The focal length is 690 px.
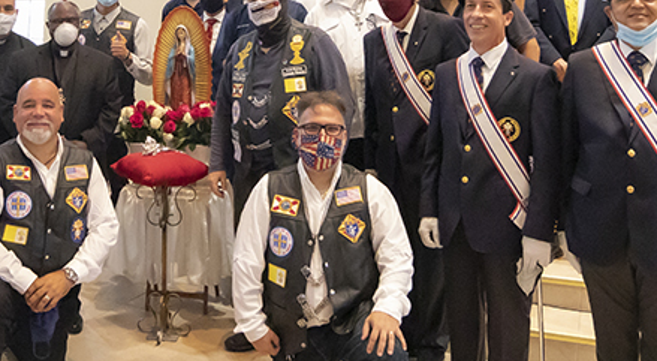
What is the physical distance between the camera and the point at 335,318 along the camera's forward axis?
2.44 m

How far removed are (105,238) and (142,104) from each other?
1301 millimetres

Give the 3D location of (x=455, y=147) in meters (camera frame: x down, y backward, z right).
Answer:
(-0.12, -2.61, 0.45)

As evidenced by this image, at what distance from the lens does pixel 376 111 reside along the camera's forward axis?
3.15m

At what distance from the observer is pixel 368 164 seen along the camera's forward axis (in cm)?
325

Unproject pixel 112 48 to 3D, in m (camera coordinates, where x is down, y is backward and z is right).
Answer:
(-0.84, -4.29, -1.38)

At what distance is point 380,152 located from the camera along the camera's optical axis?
10.2 ft

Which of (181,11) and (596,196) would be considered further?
(181,11)

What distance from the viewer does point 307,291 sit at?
243 centimetres

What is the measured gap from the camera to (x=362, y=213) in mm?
2463

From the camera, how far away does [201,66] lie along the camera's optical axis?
13.5 ft

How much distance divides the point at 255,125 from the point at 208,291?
1.50 metres

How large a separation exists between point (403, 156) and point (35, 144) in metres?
1.52

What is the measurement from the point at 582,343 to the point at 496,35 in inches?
62.6

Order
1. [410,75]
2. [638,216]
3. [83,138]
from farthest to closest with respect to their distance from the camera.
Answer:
[83,138], [410,75], [638,216]

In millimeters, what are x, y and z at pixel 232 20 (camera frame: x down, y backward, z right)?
(-894, -3856, -540)

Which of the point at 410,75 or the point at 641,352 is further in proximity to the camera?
the point at 410,75

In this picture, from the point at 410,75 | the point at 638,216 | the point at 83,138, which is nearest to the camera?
the point at 638,216

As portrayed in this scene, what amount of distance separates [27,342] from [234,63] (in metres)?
1.58

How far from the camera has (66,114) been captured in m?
3.70

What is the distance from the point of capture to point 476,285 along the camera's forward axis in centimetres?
272

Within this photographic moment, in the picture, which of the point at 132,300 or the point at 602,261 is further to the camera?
the point at 132,300

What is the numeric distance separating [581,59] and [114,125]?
2.51 m
